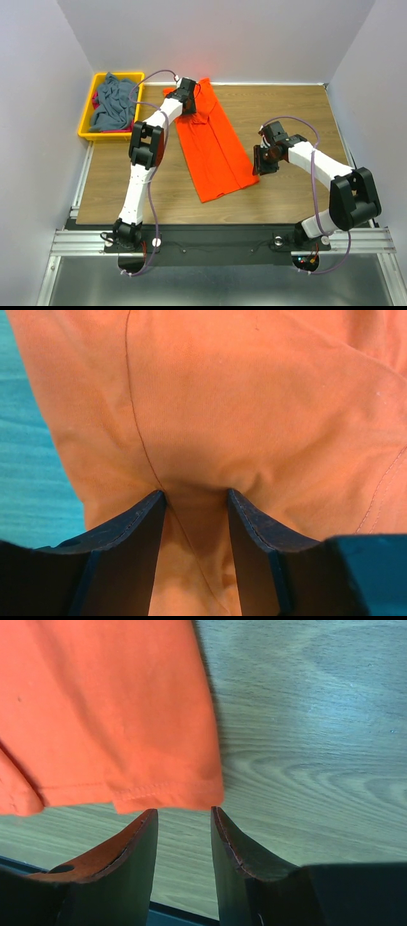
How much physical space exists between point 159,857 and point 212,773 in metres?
0.119

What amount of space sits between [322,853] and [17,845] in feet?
0.993

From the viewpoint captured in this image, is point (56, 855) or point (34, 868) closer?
point (56, 855)

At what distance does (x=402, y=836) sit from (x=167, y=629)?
18.3cm

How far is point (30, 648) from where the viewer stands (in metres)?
0.146

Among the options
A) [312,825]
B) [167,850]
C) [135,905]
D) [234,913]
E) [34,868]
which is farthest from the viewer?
[34,868]

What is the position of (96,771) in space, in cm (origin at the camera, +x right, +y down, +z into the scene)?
(-7.1, -0.1, 18.6)

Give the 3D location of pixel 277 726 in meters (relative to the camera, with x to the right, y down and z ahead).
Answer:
(0.041, -0.026, 0.160)

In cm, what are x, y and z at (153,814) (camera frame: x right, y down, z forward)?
(-2.3, 1.9, 13.0)

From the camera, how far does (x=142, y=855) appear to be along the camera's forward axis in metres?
0.099

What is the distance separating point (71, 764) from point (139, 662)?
89 millimetres

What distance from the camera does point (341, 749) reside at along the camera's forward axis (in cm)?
15.9

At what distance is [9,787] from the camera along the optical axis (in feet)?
0.684

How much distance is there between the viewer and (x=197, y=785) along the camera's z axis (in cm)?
17.2

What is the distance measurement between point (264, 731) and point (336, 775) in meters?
0.050

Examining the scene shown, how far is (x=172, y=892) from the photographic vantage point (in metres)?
0.279

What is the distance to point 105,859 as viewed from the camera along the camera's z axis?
81mm

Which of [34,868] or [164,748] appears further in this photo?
[34,868]

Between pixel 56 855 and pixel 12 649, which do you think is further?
pixel 56 855

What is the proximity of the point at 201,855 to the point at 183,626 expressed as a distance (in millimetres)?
172

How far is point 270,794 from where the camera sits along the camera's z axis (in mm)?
187

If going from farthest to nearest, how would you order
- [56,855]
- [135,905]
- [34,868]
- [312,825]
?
[34,868], [56,855], [312,825], [135,905]

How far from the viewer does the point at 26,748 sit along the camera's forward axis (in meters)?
0.188
